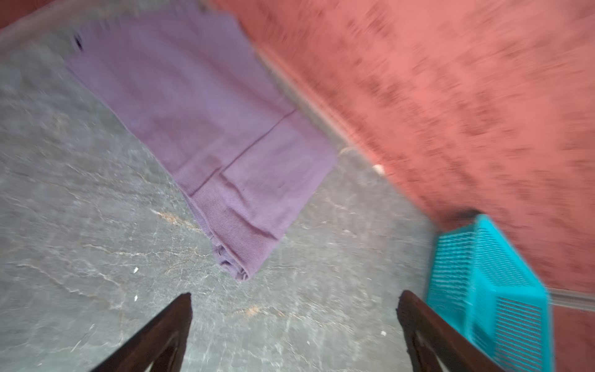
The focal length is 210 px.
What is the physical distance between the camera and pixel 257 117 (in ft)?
1.19

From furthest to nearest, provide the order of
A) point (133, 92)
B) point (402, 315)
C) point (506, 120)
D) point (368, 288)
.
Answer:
point (368, 288) > point (506, 120) > point (133, 92) > point (402, 315)

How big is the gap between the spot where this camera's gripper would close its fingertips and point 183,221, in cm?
23.9

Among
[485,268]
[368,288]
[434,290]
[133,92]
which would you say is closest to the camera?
[133,92]

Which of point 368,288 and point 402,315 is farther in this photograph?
point 368,288

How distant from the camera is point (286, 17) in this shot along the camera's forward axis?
348 millimetres

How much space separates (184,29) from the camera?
331mm

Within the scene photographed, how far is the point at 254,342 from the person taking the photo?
29.2cm

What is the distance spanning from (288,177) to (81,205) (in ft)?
0.87

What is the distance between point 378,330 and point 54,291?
0.47m

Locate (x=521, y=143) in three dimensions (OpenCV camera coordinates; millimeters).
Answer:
(353, -60, 326)

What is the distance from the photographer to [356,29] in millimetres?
314

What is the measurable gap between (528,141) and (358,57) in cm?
28.7

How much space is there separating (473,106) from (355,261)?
12.07 inches

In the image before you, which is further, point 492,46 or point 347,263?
point 347,263

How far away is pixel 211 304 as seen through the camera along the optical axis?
0.909 feet

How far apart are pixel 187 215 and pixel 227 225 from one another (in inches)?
2.20

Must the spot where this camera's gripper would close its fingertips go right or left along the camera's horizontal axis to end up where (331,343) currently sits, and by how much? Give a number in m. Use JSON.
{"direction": "right", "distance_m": 0.060}

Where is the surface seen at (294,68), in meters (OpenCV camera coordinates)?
(-0.003, -0.216, 0.414)

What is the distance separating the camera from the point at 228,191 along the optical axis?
30.3 cm

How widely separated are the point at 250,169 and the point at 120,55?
214 millimetres

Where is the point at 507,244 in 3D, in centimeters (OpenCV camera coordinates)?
(49.3, 13.0, 48.5)

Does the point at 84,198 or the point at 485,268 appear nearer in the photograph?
the point at 84,198

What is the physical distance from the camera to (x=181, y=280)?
0.27 meters

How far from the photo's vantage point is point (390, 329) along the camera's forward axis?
16.16 inches

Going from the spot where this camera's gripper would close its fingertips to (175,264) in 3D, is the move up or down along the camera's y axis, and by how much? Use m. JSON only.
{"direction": "down", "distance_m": 0.046}

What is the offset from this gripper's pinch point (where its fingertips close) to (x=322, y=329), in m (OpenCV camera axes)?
(0.045, 0.173, 0.248)
